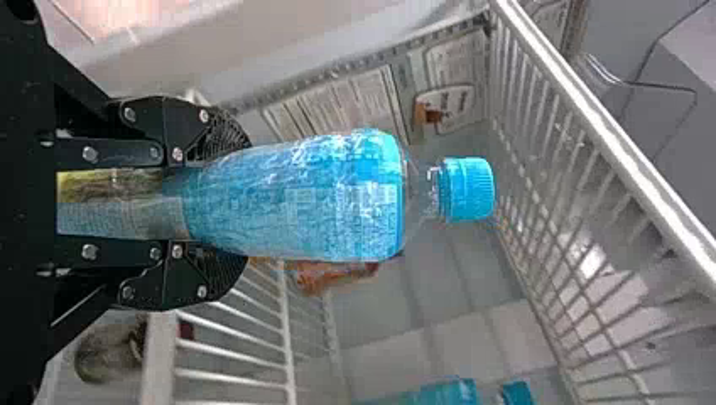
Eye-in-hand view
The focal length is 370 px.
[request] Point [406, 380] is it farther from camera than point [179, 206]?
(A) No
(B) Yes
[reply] B
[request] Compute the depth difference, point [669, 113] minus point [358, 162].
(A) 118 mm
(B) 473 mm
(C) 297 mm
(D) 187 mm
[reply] C
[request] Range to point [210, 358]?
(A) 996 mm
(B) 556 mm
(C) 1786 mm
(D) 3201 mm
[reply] B
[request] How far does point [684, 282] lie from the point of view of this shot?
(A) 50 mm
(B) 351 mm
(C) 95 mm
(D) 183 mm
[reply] D
